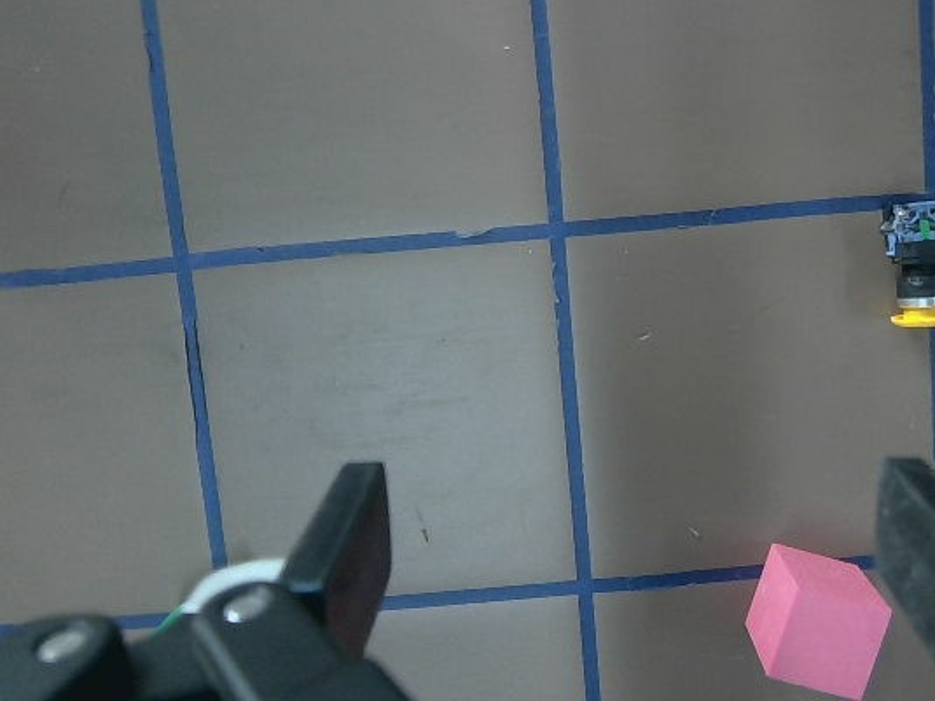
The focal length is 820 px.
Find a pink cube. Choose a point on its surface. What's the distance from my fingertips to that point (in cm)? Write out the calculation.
Where the fingertips would meet: pixel (632, 477), depth: about 15.9 cm
Pink cube: pixel (817, 621), depth: about 47.4 cm
Ahead = object depth - fingertip depth = 47.4 - 15.9 = 31.5 cm
Right of the fingertips: about 13.0 cm
Down from the fingertips: about 16.0 cm
Straight-line distance = sqrt(ahead^2 + right^2 + down^2) = sqrt(31.5^2 + 13.0^2 + 16.0^2) = 37.6 cm
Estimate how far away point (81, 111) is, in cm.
50.6
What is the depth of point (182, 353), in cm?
52.4
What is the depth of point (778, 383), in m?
0.528
